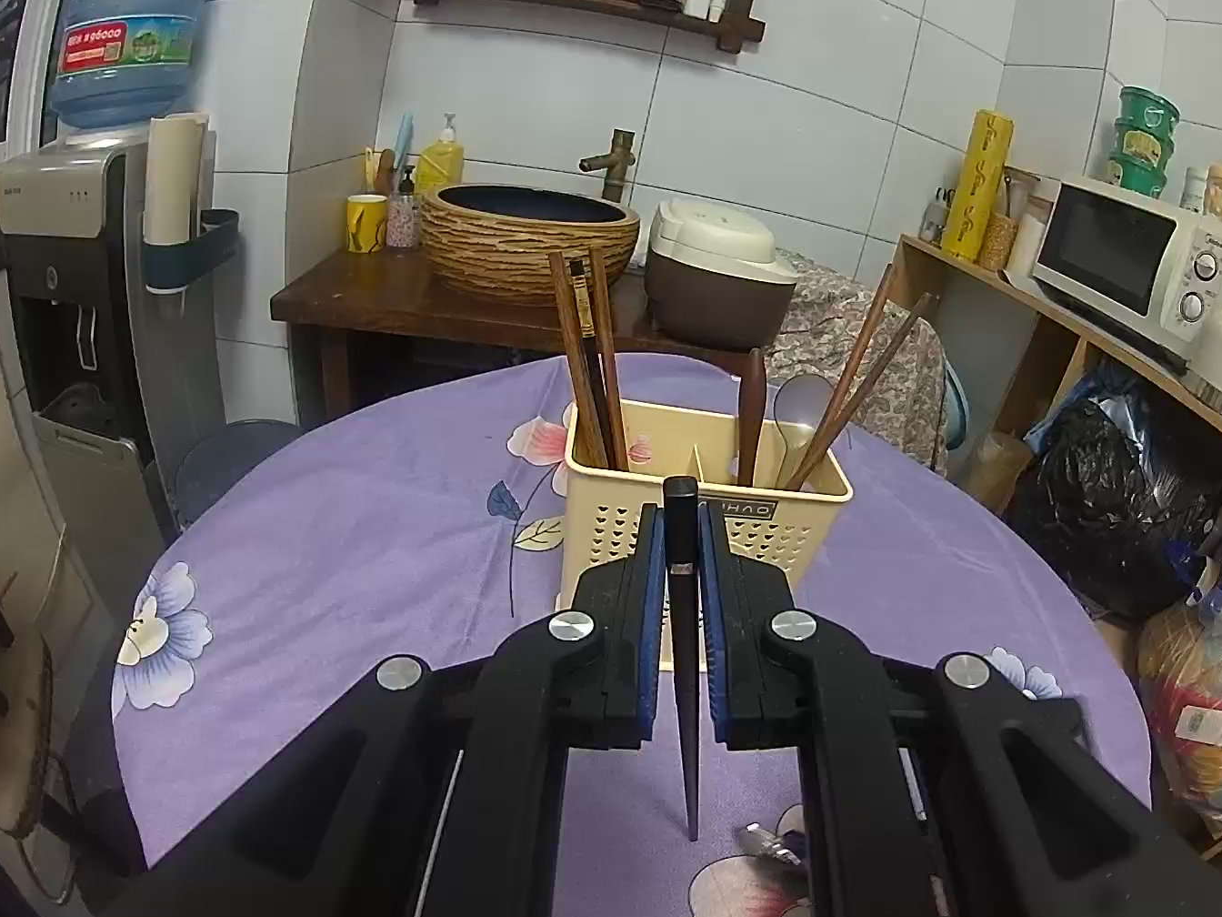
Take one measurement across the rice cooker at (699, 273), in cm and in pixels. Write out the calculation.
Actual size ≈ 22.5 cm
Edge pixels: (646, 265), (794, 288)
Size in pixels = √((794 − 646)² + (288 − 265)²) = 150 px
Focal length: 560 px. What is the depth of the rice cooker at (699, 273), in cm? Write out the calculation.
Distance = focal length × actual size / size in pixels = 560 × 22.5 / 150 = 84.0 cm
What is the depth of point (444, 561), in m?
0.35
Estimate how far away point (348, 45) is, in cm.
73.1
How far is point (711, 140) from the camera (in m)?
1.16
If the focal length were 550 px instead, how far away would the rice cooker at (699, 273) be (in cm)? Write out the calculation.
Distance = focal length × actual size / size in pixels = 550 × 22.5 / 150 = 82.5 cm
